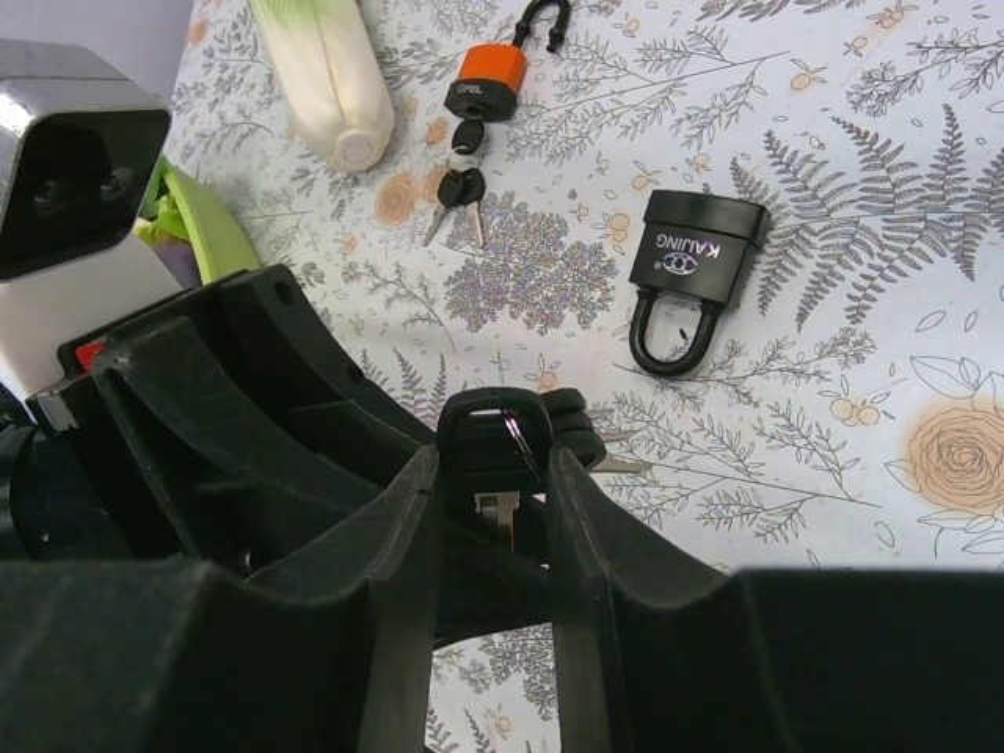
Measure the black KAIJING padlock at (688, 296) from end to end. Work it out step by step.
Physical span: about 8.6 cm
Opposite edges: (669, 376), (713, 196)
Span in pixels = sqrt((713 - 669)^2 + (376 - 196)^2) = 185 px
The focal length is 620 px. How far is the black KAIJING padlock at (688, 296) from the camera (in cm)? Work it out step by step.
Depth = focal length * physical span / span in pixels = 620 * 8.6 / 185 = 28.8 cm
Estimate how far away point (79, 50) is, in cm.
13.8
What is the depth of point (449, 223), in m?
0.411
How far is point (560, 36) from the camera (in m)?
0.374
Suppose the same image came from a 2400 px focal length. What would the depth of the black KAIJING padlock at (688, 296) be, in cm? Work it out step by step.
Depth = focal length * physical span / span in pixels = 2400 * 8.6 / 185 = 111.6 cm
